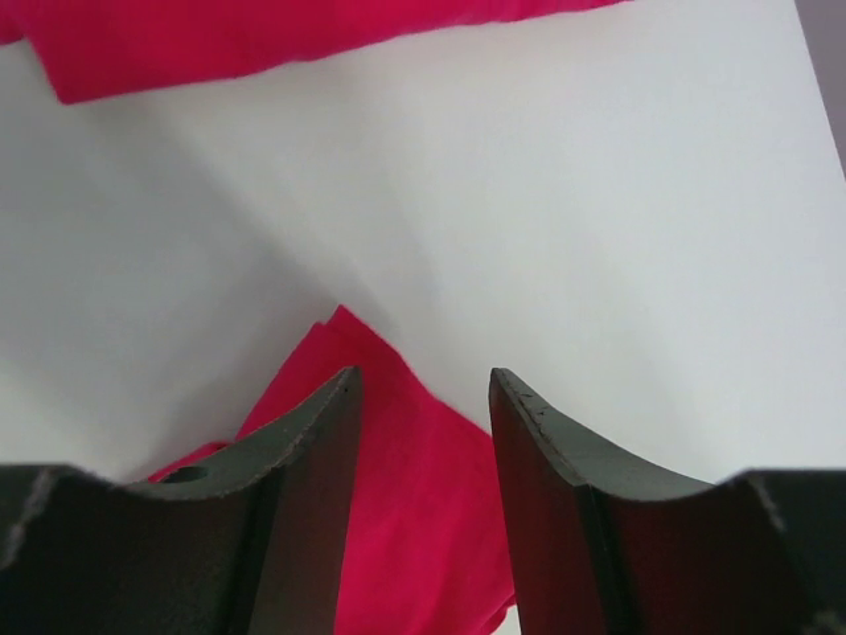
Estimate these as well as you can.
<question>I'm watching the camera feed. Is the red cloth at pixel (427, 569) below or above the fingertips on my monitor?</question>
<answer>below</answer>
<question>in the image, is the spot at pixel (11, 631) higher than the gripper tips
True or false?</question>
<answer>false</answer>
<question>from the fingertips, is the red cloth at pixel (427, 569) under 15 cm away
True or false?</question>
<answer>true</answer>
